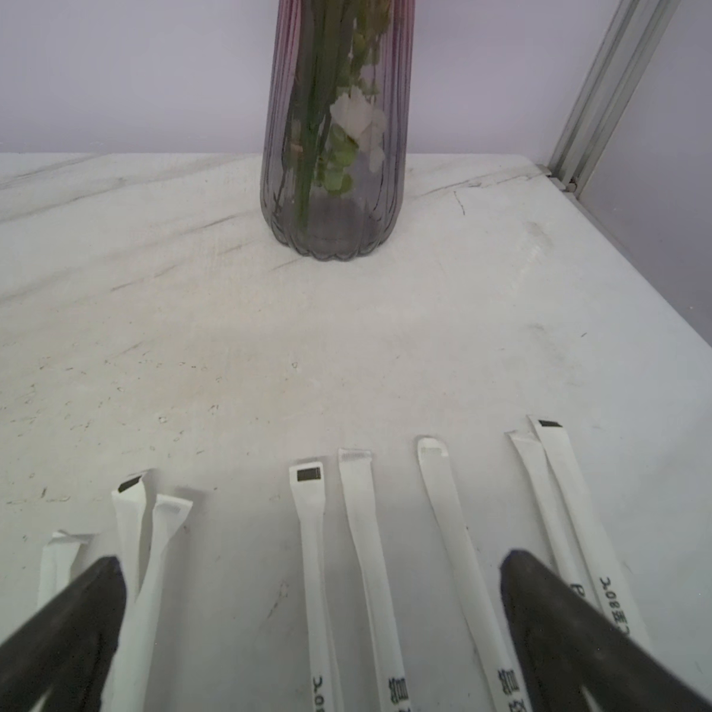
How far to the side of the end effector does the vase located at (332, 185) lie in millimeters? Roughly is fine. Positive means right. +12
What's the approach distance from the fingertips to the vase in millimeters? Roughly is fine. 203
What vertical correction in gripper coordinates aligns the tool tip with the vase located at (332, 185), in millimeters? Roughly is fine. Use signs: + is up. +61
